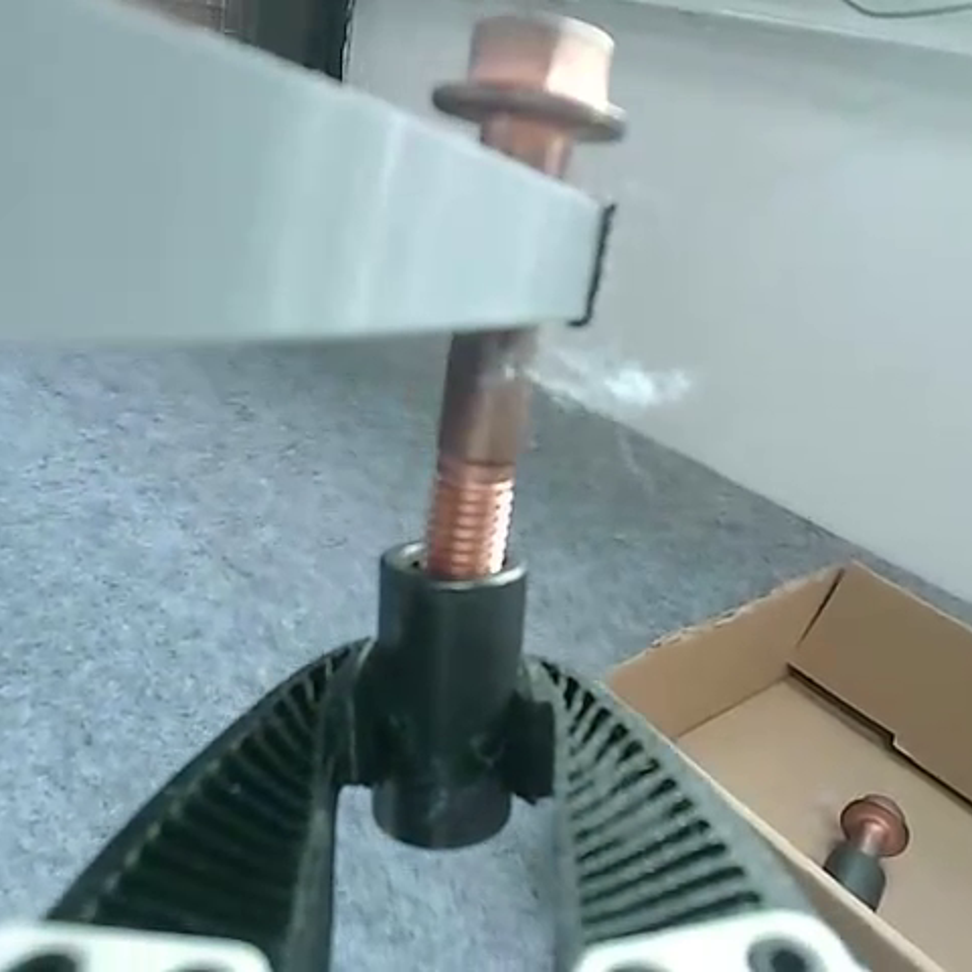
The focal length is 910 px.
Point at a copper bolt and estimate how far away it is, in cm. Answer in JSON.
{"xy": [873, 821], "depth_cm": 28.8}
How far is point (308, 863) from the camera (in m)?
0.09
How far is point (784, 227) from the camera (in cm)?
49.4
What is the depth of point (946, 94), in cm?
42.4
